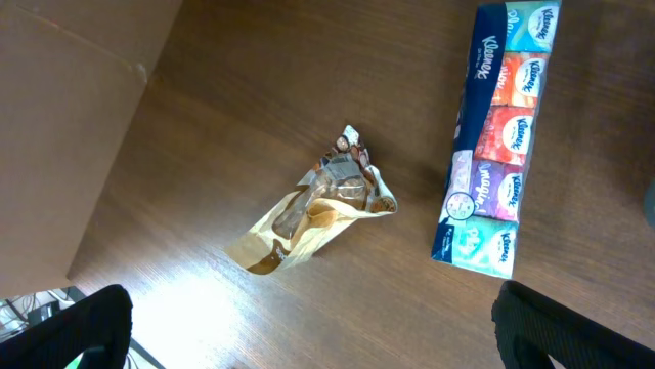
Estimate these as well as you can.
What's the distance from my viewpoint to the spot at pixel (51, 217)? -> approx. 0.518 m
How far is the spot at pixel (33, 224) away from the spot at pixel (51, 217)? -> approx. 0.024 m
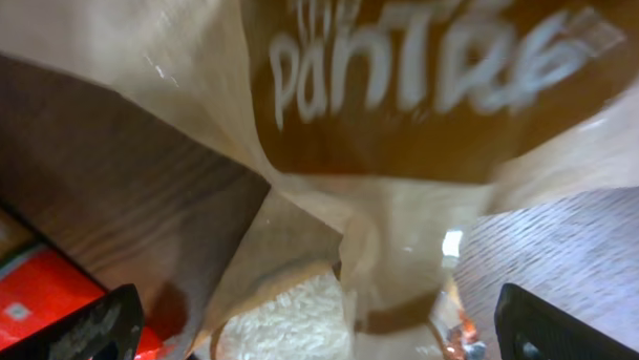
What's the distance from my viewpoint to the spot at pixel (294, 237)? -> approx. 0.129 m
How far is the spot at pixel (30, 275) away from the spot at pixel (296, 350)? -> approx. 0.102 m
